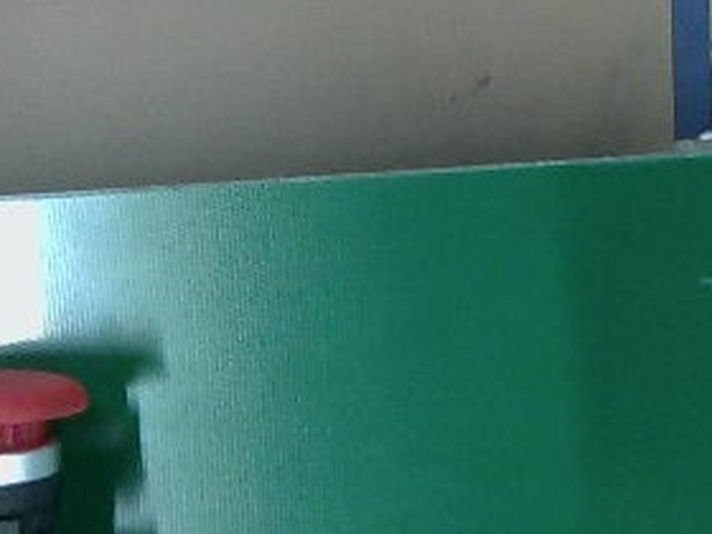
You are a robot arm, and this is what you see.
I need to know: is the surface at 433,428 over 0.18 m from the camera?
Yes
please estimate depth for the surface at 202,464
Approximately 0.247 m
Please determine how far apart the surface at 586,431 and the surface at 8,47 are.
Approximately 0.194 m
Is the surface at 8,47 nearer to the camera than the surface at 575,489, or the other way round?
The surface at 575,489
